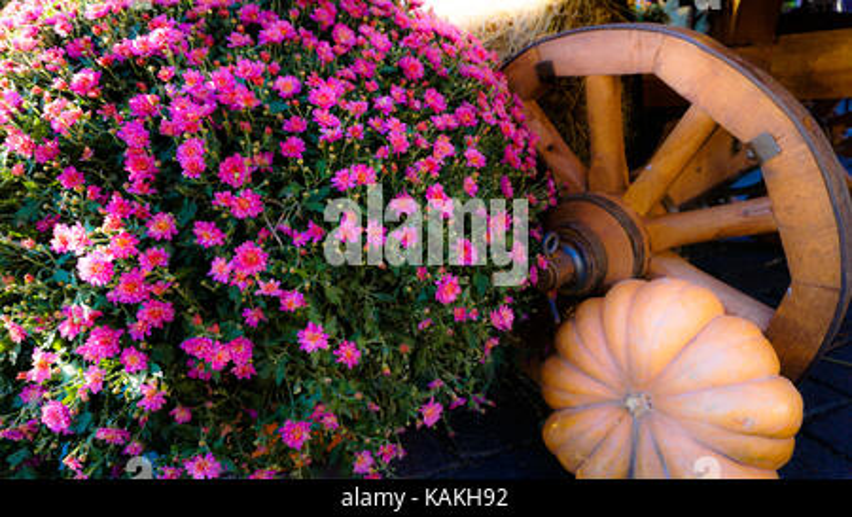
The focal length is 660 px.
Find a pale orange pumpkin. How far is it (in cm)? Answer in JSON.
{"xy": [667, 389], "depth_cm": 78.6}
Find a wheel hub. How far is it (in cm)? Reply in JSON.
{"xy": [593, 245], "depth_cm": 94.9}
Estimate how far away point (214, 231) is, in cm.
64.3
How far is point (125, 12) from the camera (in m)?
0.729
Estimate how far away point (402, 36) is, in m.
0.845
